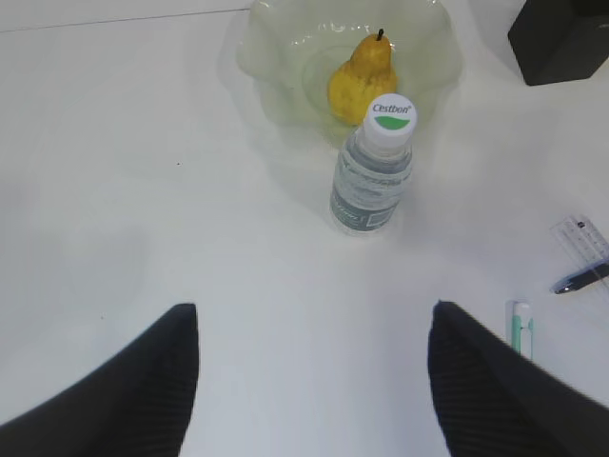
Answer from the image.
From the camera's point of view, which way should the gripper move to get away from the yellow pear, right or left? left
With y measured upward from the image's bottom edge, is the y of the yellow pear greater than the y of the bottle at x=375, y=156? yes
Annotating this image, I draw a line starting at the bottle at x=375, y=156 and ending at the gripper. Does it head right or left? left
